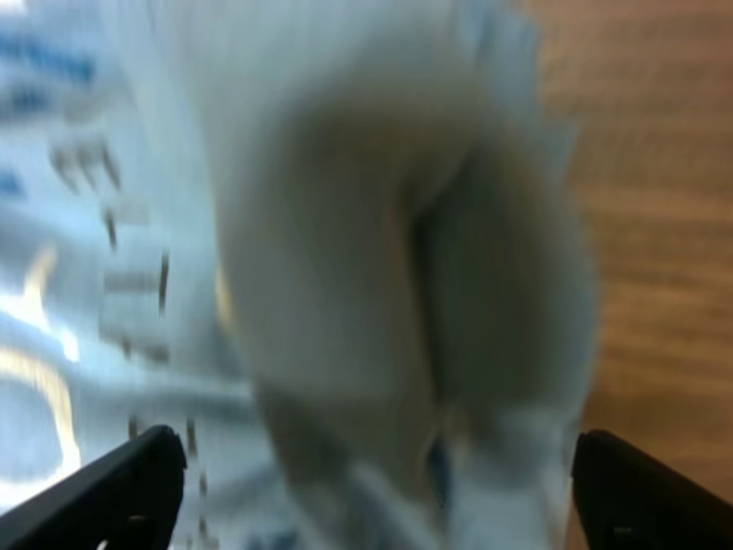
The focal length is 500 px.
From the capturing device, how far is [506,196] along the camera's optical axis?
5.10 inches

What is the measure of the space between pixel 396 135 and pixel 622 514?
3.82 inches

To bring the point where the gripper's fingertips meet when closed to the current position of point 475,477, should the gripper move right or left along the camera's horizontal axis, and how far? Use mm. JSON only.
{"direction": "right", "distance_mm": 30}

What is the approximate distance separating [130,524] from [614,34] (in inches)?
5.69

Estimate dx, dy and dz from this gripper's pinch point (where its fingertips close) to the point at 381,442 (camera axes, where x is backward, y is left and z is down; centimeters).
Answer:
(-4.8, -0.2, 1.4)

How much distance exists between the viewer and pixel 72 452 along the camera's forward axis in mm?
157

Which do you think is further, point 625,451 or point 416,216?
point 416,216

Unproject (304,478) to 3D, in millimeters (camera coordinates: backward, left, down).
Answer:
(-148, 18, 61)

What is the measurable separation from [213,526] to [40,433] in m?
0.06

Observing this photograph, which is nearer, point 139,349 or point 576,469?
point 576,469

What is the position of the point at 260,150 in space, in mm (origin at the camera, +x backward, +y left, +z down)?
(-135, 29, -34)

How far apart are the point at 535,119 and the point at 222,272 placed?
0.09m

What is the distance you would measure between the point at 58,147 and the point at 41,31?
31 mm

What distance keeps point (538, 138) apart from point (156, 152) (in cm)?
10.4

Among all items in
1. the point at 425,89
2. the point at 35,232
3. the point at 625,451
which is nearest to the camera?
the point at 625,451

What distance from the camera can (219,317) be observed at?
5.66 inches

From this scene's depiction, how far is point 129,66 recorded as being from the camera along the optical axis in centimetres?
13.5

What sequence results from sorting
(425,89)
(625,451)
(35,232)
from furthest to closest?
(35,232) > (425,89) > (625,451)

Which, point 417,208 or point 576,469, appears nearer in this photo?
point 576,469

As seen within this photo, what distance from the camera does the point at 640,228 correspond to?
0.13m

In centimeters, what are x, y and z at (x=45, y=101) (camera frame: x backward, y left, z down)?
(-14.0, 9.0, -4.9)

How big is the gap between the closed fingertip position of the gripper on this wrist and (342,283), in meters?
0.05

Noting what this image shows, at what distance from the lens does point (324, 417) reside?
143 mm

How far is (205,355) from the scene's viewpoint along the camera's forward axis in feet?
0.48

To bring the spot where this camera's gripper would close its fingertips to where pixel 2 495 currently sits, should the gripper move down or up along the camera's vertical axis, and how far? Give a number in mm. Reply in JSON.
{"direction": "down", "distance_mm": 38}

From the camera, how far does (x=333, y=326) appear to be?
0.457 feet

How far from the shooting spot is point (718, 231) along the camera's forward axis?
124mm
